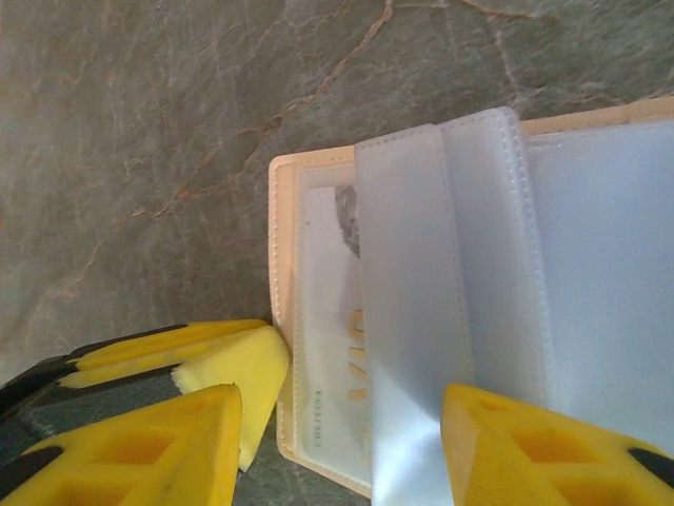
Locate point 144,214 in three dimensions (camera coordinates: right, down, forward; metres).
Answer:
(-0.102, -0.018, 0.213)

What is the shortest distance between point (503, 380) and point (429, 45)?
0.292 feet

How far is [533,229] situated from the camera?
0.281 feet

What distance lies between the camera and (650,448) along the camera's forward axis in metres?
0.064

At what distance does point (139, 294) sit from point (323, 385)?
137mm

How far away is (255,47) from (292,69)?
0.080 ft

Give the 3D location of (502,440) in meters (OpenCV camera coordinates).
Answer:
(0.026, 0.031, 0.066)

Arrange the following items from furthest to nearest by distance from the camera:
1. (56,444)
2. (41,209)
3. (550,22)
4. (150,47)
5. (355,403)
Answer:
(41,209) > (150,47) > (355,403) > (550,22) > (56,444)

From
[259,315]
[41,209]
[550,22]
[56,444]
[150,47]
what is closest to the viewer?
[56,444]

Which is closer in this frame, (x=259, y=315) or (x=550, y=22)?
(x=550, y=22)

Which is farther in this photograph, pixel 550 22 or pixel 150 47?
pixel 150 47

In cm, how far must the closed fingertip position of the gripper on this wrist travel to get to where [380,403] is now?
1.2

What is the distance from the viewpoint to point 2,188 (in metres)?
0.385

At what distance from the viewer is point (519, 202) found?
0.282 ft

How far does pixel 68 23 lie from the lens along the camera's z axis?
0.281 meters

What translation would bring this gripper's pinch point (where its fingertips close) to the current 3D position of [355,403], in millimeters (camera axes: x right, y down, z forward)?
(4, 9, 25)

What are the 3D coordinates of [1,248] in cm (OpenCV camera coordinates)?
(-32.3, -0.1, 38.7)

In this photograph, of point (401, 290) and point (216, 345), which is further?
point (216, 345)

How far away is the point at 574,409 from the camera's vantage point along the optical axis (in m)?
0.084

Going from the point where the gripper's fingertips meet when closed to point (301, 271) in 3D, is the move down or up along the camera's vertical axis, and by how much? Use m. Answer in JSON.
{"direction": "up", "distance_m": 0.028}

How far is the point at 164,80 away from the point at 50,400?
0.158 meters

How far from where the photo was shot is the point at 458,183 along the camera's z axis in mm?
92

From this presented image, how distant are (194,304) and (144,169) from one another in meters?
0.081

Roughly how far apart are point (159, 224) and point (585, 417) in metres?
0.191

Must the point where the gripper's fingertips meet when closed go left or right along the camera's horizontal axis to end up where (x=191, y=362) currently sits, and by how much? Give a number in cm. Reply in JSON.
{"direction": "left", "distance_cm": 4.2}

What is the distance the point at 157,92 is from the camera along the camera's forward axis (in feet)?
0.674

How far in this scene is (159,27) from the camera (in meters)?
0.205
